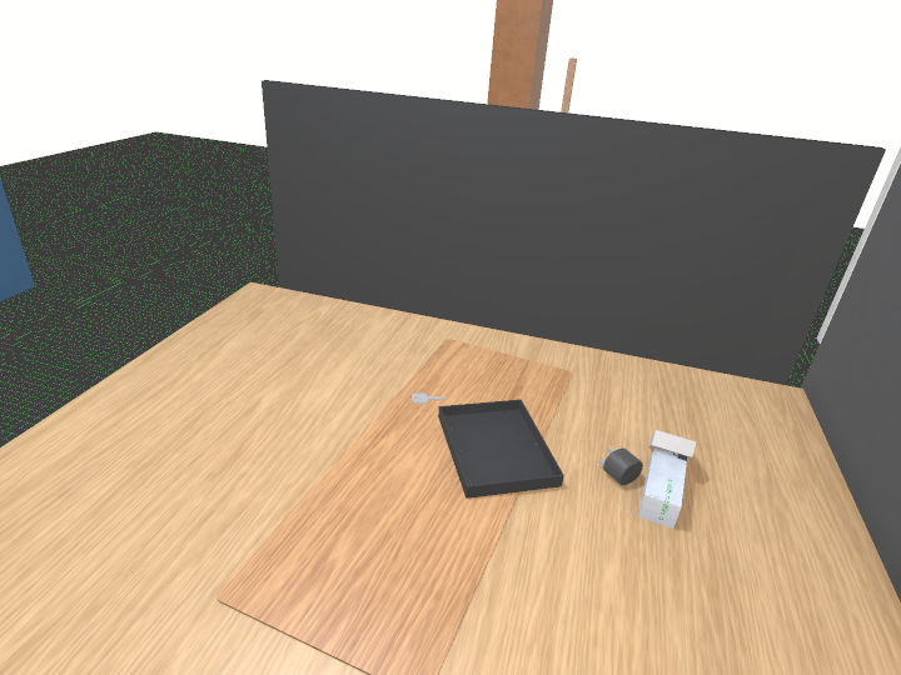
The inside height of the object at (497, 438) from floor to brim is 0.7 inches.
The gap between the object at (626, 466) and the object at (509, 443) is 2.7 inches.
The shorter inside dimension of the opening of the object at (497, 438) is 5.2 inches.
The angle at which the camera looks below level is 30°.
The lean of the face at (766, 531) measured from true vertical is 90°.
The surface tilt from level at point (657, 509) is 90°.
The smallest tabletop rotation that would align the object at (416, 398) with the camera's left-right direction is 7°.
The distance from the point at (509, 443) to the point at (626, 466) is 6.8 inches.
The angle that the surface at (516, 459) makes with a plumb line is 90°.
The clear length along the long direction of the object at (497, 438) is 6.9 inches.
